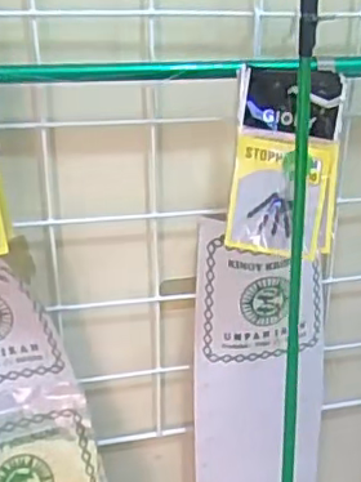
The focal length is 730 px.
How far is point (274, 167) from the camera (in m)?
0.385
